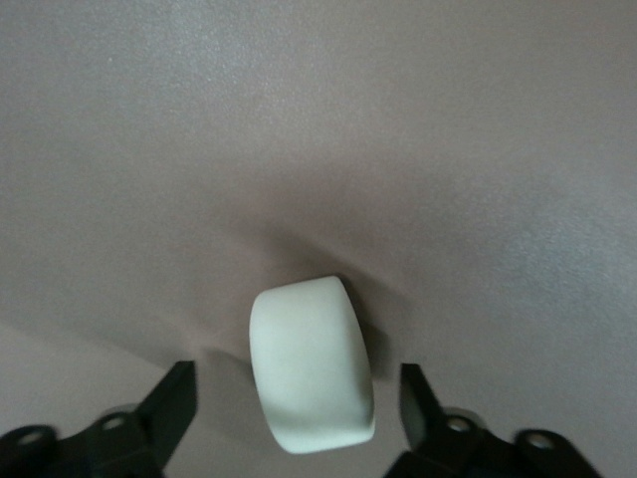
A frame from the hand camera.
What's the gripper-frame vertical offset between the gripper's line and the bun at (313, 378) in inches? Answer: You need 0.9 inches up.
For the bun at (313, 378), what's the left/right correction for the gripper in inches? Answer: That's 0.3 inches right.
